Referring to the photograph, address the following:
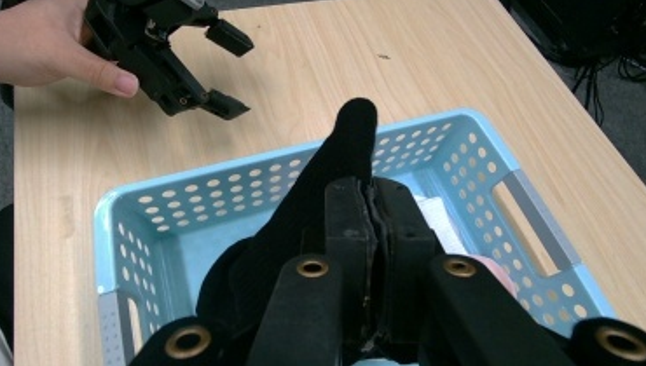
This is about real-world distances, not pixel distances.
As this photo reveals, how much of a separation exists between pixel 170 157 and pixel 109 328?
0.590ft

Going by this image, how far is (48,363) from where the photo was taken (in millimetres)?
263

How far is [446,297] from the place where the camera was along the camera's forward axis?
0.064 meters

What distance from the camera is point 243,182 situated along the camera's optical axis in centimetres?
28.0

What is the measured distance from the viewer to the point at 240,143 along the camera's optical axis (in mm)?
369

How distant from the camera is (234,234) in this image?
1.054 feet

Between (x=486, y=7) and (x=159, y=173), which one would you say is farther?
(x=486, y=7)

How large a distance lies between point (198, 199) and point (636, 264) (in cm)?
41.0

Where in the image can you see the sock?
[311,203]

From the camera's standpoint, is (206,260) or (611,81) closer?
(206,260)

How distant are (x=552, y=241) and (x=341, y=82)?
263 mm

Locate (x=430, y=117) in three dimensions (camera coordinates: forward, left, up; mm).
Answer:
(303, -86, 53)

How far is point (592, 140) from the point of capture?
0.430m

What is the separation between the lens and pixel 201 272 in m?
0.304

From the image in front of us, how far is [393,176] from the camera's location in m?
0.366

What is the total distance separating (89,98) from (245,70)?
0.153 m

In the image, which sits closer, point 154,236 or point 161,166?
point 154,236

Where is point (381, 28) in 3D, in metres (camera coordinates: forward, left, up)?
(0.476, -0.074, 0.195)
